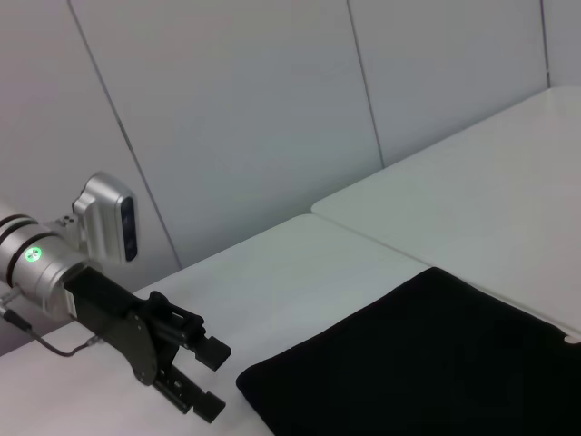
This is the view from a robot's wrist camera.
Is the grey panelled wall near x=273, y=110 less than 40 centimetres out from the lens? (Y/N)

N.

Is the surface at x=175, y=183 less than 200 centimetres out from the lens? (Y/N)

Y.

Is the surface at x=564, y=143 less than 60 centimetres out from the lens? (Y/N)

N.

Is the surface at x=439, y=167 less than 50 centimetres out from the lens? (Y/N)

N.

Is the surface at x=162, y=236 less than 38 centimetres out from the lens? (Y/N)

N.

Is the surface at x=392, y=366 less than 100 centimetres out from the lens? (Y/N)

Y.

